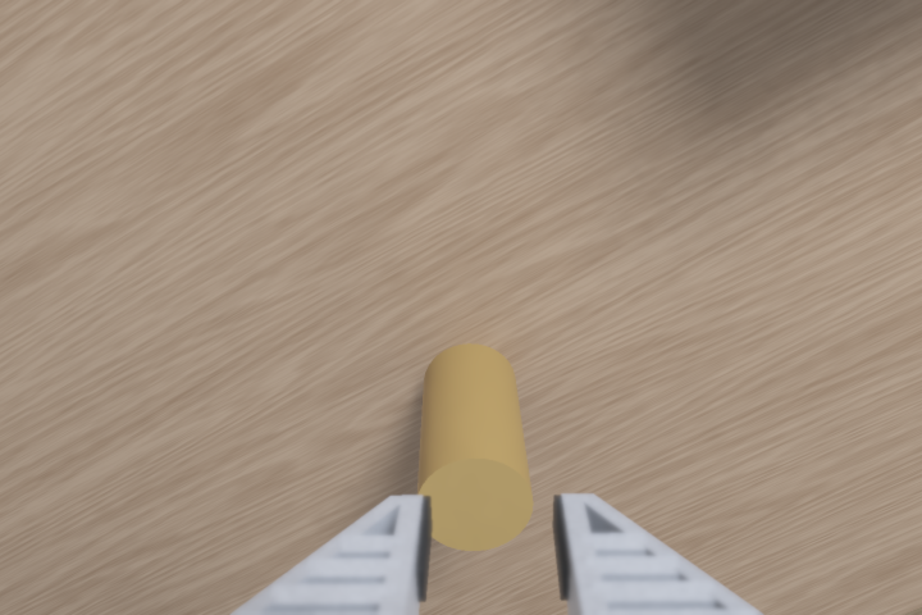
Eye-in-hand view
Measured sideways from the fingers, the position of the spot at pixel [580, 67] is 2.8 centimeters right.
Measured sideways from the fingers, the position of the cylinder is 0.5 centimeters left.
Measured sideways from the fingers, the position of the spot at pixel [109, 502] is 14.7 centimeters left.
